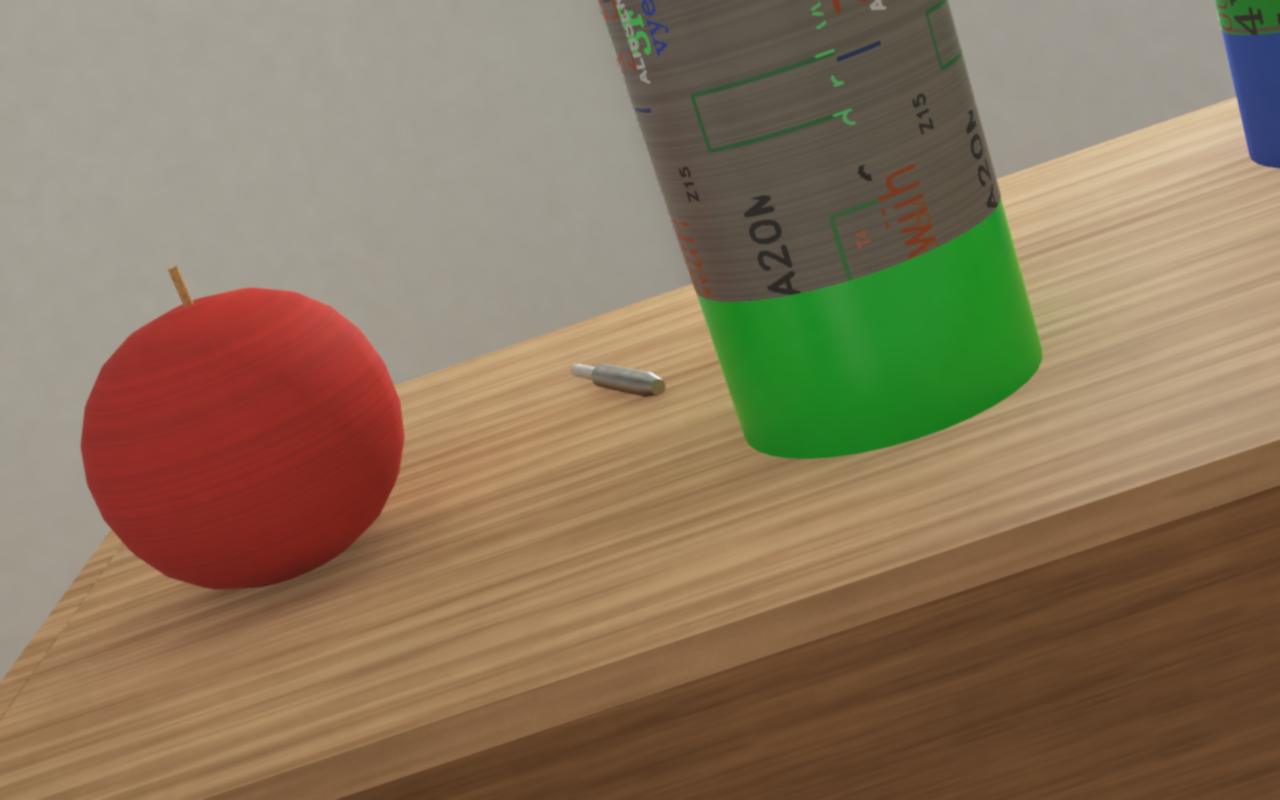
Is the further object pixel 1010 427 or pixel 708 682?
pixel 708 682

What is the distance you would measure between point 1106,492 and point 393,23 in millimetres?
4458

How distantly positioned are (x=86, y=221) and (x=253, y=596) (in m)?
3.79

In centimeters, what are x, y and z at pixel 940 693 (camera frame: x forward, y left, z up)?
(61.6, -11.6, -11.3)

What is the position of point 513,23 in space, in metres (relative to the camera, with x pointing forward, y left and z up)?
(4.843, 0.384, 1.144)

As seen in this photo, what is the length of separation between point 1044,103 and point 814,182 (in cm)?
397.7

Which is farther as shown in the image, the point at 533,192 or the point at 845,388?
the point at 533,192

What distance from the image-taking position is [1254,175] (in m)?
0.47

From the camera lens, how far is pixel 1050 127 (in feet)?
13.59

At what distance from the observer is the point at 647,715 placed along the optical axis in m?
0.61

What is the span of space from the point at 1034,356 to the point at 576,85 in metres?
4.75

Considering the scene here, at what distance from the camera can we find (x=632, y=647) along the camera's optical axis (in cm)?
30.8

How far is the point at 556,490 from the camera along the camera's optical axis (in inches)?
16.08

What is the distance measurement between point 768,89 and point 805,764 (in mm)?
354

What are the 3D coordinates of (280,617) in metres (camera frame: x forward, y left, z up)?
(0.388, 0.088, -0.053)

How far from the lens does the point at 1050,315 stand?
1.341 ft

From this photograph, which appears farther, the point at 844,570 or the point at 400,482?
the point at 400,482

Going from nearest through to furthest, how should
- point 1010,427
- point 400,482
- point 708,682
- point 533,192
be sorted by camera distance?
point 1010,427
point 400,482
point 708,682
point 533,192

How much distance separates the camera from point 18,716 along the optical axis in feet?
1.26

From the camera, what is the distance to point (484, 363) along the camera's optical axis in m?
0.56

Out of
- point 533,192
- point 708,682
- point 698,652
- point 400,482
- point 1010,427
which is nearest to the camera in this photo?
point 698,652

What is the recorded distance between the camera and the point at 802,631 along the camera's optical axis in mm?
305

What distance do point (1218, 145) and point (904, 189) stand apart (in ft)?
0.69
